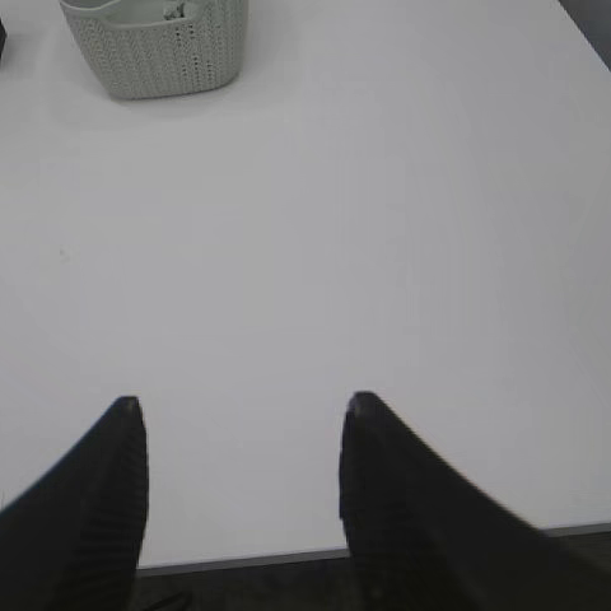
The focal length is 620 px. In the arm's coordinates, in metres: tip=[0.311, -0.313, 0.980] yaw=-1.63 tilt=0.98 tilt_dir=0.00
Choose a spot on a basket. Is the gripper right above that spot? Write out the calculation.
Basket: pixel (143, 56)
Going straight down, the gripper lands at: (274, 569)
Gap right in the picture ≈ -0.088 m
Gap up in the picture ≈ 0.379 m
Picture right, in the arm's axes = (cos(yaw), sin(yaw)) = (cos(-1.63), sin(-1.63)) = (-0.059, -0.998)
Picture up, in the arm's axes = (-sin(yaw), cos(yaw)) = (0.998, -0.059)
Move = gap right · picture right + gap up · picture up = -0.088 · (-0.059, -0.998) + 0.379 · (0.998, -0.059) = (0.383, 0.065) m
Target = tip + move = (0.311, -0.313) + (0.383, 0.065) = (0.694, -0.248) m
Distance to move = √(0.383² + 0.065²) = 0.388 m
Lined up (within 0.02 m)? 0.388 ≥ 0.02, so no
